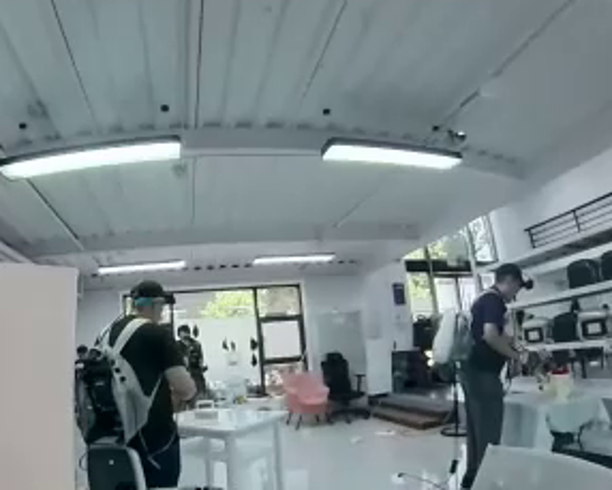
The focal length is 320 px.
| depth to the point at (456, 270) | 5.97 metres |
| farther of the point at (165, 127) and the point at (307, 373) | the point at (307, 373) |
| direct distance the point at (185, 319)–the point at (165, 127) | 2.99 metres |
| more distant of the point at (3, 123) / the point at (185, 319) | the point at (185, 319) |
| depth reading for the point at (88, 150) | 1.70 metres |
